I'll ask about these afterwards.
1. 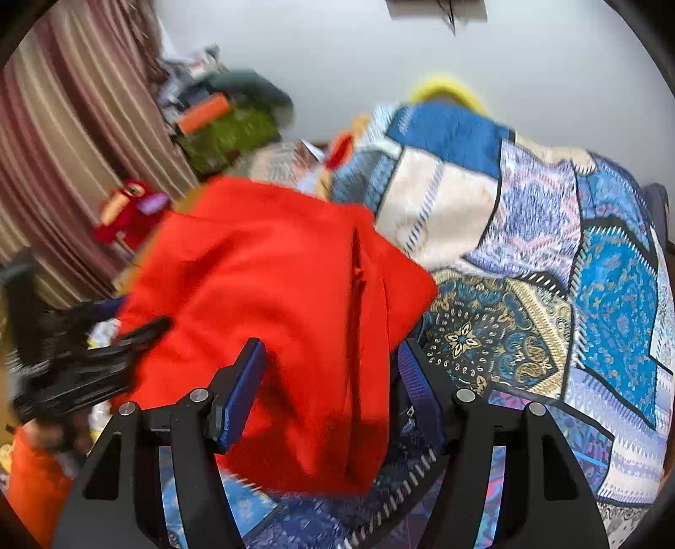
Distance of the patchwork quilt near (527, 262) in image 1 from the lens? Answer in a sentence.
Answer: I'd estimate 217 mm.
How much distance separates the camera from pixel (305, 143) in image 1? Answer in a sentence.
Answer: The depth is 745 mm.
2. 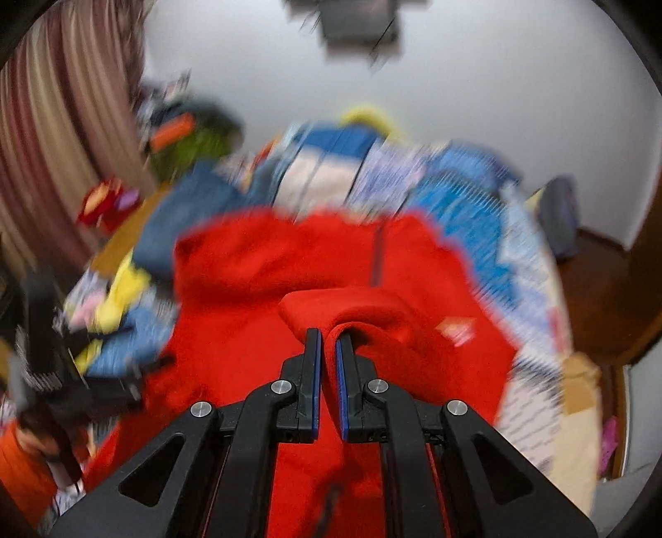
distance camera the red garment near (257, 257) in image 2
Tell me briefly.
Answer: Approximately 359 mm.
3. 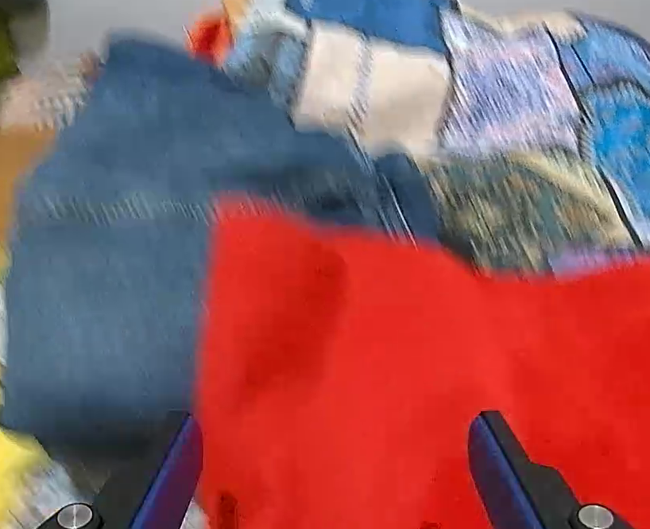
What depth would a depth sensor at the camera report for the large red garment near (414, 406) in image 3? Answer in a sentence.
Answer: It's roughly 190 mm from the lens.
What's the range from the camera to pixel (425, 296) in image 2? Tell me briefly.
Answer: About 301 mm.
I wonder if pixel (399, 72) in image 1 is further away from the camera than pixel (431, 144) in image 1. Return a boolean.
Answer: true
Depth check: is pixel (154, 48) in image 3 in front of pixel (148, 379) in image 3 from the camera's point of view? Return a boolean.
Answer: false
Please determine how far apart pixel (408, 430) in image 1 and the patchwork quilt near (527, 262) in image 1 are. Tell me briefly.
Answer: Around 206 mm.
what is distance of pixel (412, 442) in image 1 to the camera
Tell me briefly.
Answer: About 175 mm from the camera.
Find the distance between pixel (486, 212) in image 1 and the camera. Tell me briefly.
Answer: About 328 mm.
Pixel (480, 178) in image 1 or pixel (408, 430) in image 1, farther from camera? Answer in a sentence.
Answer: Pixel (480, 178) in image 1 is further.
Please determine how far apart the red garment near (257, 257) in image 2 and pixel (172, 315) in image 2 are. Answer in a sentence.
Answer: That's roughly 214 mm.
